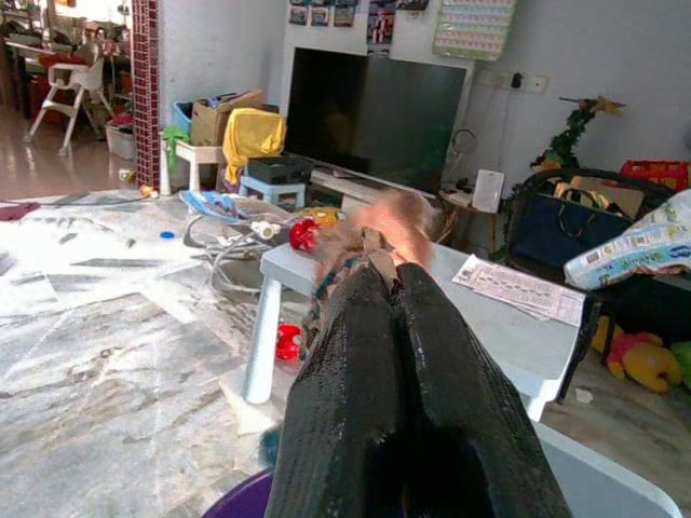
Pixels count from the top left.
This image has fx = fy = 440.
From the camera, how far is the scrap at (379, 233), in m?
roughly 0.128 meters

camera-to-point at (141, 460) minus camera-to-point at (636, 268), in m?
roughly -0.247 meters

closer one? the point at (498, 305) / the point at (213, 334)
the point at (498, 305)

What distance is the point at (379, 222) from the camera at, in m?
roughly 0.133 meters

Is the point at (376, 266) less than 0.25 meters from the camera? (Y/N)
Y

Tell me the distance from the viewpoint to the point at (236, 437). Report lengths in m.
roughly 1.094 meters

